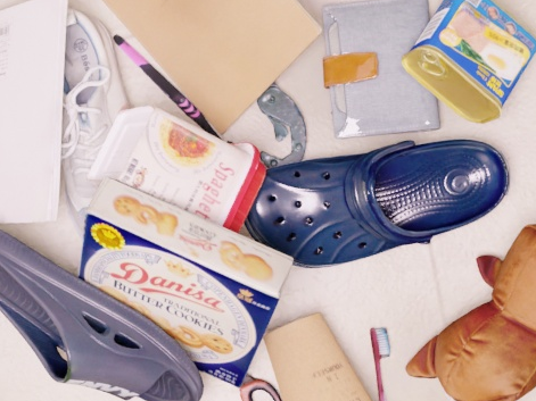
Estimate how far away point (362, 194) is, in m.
0.921
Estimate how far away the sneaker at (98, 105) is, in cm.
99.3
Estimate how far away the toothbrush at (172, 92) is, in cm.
101.8
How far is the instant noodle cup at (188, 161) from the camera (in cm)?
95.4
